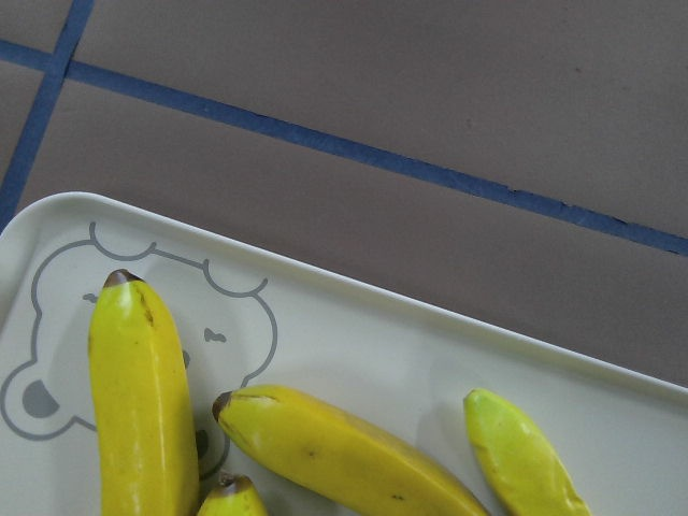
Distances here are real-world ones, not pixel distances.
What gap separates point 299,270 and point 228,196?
51 millimetres

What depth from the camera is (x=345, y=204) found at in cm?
25.0

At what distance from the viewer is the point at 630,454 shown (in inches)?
9.71

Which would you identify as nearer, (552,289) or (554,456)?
(554,456)

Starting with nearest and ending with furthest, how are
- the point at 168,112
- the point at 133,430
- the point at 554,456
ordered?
the point at 133,430 → the point at 554,456 → the point at 168,112

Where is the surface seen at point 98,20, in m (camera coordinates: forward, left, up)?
(0.249, 0.123, 0.120)

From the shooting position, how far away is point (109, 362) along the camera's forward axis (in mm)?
195

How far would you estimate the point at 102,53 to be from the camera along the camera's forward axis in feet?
0.810

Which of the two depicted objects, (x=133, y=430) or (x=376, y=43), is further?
(x=376, y=43)

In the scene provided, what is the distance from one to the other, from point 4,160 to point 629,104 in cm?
32.3

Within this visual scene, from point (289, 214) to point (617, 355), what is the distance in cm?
18.2

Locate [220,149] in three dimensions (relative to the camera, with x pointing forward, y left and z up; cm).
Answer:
(24.7, 6.1, 5.5)

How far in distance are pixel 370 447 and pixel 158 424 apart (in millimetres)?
84

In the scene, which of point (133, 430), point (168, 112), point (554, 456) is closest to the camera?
point (133, 430)

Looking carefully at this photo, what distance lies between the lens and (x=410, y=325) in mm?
244

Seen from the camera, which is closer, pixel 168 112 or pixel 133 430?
pixel 133 430

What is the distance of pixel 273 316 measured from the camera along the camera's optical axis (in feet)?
0.777

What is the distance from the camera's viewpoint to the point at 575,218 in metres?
0.263

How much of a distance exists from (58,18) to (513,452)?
0.297 meters

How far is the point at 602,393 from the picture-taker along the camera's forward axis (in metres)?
0.249

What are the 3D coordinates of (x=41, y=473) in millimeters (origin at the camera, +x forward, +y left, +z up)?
(215, 131, -92)

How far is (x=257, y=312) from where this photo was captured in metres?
0.236

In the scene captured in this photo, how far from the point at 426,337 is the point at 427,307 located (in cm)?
1.5
